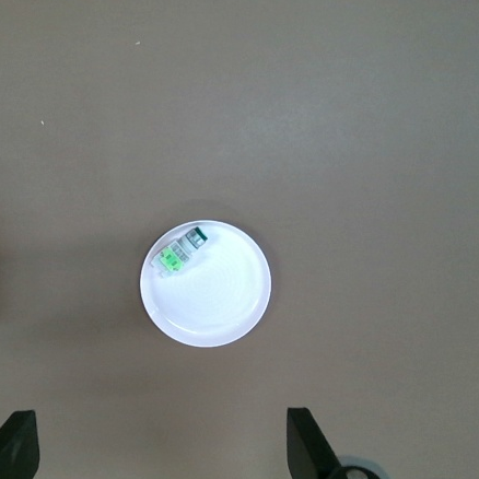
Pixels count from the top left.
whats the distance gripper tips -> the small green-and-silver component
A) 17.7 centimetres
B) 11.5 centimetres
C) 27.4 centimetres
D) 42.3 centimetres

D

